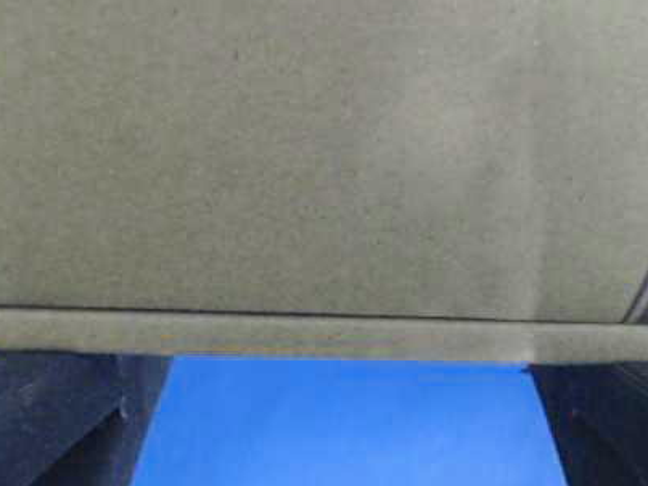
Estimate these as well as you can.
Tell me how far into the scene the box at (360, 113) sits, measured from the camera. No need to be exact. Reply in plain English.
It's 11cm away.
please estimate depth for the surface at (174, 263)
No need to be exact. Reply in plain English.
Estimated at 11cm.
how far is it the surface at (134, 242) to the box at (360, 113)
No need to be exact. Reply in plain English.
~3cm
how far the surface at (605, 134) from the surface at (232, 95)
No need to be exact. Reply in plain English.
Roughly 4cm in a straight line.
